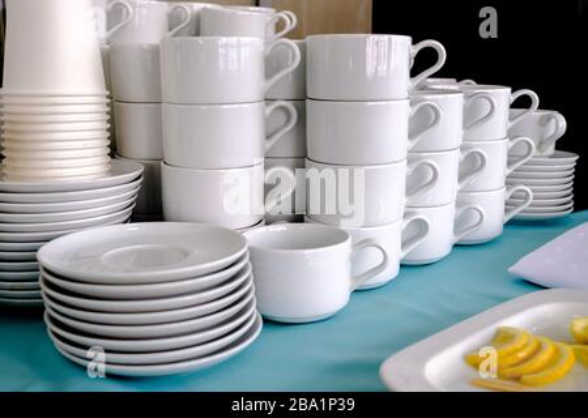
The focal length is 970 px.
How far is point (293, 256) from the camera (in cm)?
75.2
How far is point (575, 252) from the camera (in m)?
0.879
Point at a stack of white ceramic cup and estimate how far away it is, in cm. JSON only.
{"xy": [363, 143], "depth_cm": 82.5}
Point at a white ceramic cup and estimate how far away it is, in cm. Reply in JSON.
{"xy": [306, 271], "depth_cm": 75.6}
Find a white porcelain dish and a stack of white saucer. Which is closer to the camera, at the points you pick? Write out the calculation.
White porcelain dish: at (143, 254), depth ≈ 75.5 cm
Stack of white saucer: at (149, 297), depth ≈ 67.8 cm
Comparison: 67.8 < 75.5
Closer: stack of white saucer
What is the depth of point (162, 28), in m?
0.969
